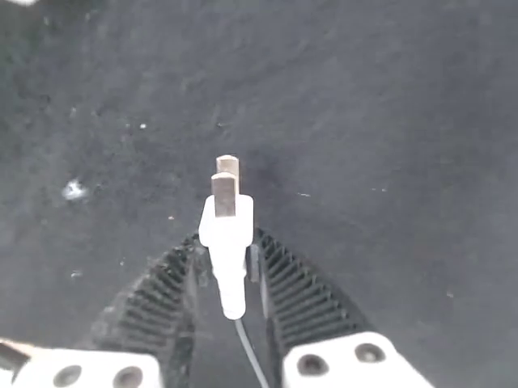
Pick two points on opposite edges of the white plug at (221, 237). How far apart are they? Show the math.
Actual span ≈ 1.6 cm
Endpoints: (200, 237), (252, 237)
Span in pixels = 252 - 200 = 52 px
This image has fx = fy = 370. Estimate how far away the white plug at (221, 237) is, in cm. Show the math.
Distance = focal length × actual span / span in pixels = 370 × 1.6 / 52 = 11.4 cm
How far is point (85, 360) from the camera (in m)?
0.072
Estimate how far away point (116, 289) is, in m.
0.136
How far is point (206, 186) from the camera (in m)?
0.127
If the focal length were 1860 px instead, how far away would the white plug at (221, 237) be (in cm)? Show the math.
Distance = focal length × actual span / span in pixels = 1860 × 1.6 / 52 = 57.2 cm
